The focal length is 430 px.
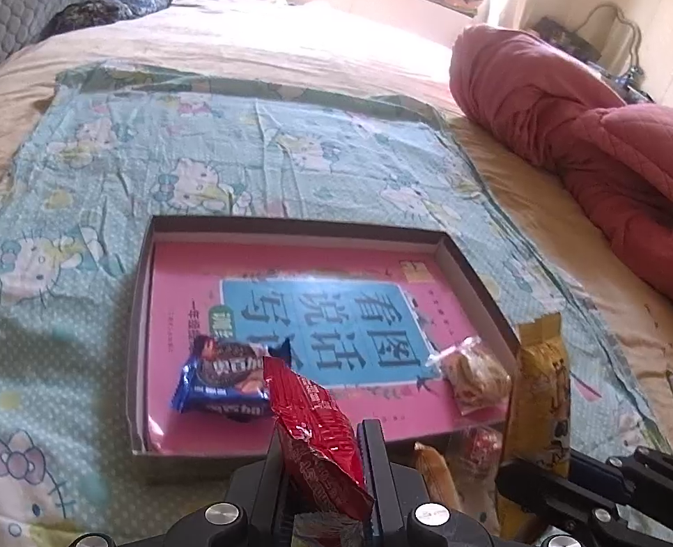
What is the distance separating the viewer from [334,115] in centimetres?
68.2

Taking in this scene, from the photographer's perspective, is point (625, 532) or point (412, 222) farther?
point (412, 222)

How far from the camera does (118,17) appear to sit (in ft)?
3.013

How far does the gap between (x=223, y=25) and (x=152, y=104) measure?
0.658 m

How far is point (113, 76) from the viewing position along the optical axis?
0.581 metres

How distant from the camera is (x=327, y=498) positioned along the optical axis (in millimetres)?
76

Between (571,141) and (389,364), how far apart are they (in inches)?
27.20

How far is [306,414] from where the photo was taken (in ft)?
0.267

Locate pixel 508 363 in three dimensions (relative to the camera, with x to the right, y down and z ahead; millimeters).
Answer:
(149, 75, 346)

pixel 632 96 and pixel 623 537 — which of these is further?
pixel 632 96

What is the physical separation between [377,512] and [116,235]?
362mm

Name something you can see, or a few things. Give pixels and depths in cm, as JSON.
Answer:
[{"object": "shallow box", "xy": [443, 287], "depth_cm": 42.2}, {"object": "Hello Kitty sheet", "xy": [14, 261], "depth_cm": 29.1}, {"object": "red snack packet", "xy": [320, 435], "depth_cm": 7.7}, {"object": "pink-and-blue book cover", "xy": [327, 317], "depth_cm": 34.9}, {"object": "blue cookie pack", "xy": [223, 380], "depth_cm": 24.9}]

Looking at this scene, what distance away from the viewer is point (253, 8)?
1.328m

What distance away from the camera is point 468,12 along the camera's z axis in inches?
101.99

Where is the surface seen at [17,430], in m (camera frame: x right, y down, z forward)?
(-0.193, 0.089, 0.194)

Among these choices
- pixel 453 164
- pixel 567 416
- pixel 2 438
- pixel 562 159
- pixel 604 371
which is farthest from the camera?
pixel 562 159

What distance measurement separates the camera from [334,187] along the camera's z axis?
1.691ft

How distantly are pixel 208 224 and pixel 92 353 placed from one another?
0.156 meters
